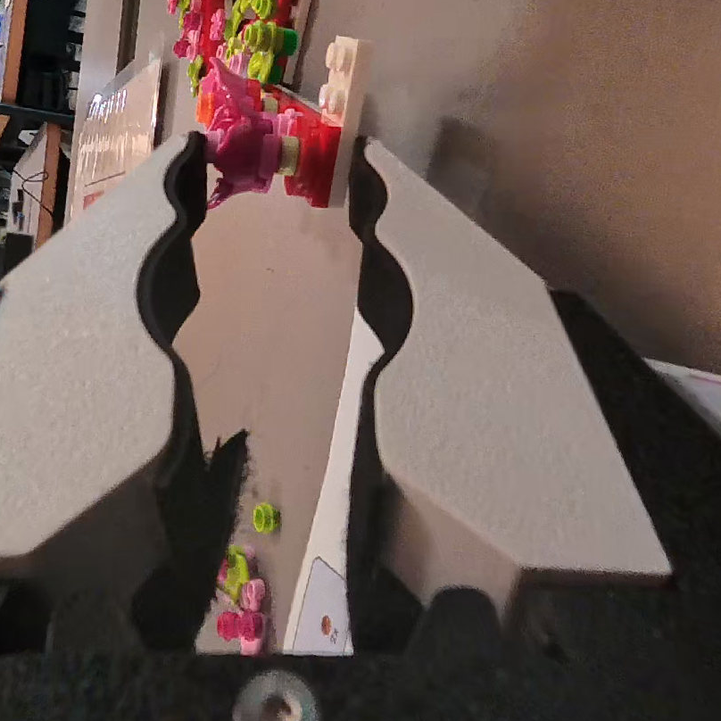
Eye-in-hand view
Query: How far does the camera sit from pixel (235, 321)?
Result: Roughly 23.3 centimetres.
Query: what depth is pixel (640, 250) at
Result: Roughly 10.8 centimetres.
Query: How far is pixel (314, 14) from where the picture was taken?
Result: Roughly 19.2 centimetres.
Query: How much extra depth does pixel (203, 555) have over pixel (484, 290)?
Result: Roughly 13.0 centimetres.
